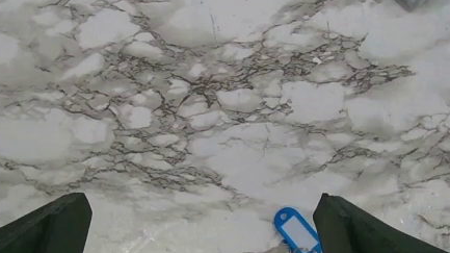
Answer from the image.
Input: What's the z-distance of the blue key located at x=301, y=236 from the camera?
Output: 32.4 cm.
Input: For the next grasp on the blue key located at x=301, y=236, shift left or shift right?
Output: Right.
